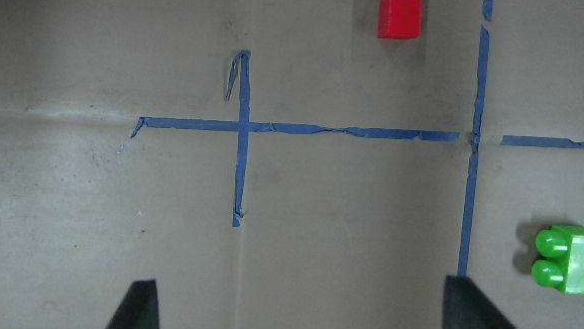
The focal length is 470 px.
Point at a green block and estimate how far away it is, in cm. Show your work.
Pixel: (558, 270)
Edges: (557, 226), (557, 289)
Size in the image = 289 - 226 = 63 px
Actual size ≈ 6.2 cm
Depth = focal length × actual size / size in the image = 470 × 6.2 / 63 = 46.3 cm
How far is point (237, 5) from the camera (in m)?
0.452
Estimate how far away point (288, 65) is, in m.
0.461
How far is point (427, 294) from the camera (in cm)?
49.3
